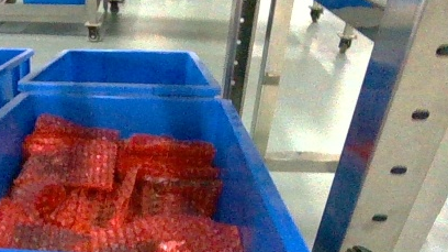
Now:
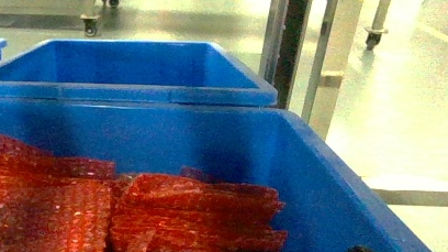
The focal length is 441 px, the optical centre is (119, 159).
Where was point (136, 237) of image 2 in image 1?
[131, 168]
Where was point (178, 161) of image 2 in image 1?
[159, 131]
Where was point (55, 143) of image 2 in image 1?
[80, 121]
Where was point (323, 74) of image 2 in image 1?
[266, 75]
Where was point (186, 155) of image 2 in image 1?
[163, 128]
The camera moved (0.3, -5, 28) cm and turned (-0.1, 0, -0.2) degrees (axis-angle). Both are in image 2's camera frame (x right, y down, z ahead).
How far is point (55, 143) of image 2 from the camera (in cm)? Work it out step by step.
Same point in image 1: (80, 121)
Lens distortion: small
With the camera's turn undone = (80, 121) rotated by (0.1, 0, 0.2) degrees = (80, 120)
Shift in x = 80 - 55 = 25 px
Pixels from centre = 80 - 119 = -39 px
Depth = (focal length * move right - pixels from centre * move ahead) / shift = (441 * 0.3 - (-39) * 28) / 25 = (132.3 - (-1092)) / 25 = 1224.3 / 25 = 49.0 cm
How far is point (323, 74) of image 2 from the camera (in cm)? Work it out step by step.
Same point in image 1: (266, 75)
Lens distortion: small
With the camera's turn undone = (266, 75) rotated by (0.1, 0, 0.2) degrees = (266, 75)
Shift in x = 266 - 323 = -57 px
Pixels from centre = 266 - 119 = 147 px
Depth = (focal length * move right - pixels from centre * move ahead) / shift = (441 * 0.3 - 147 * 28) / (-57) = (132.3 - 4116) / (-57) = -3983.7 / (-57) = 69.9 cm
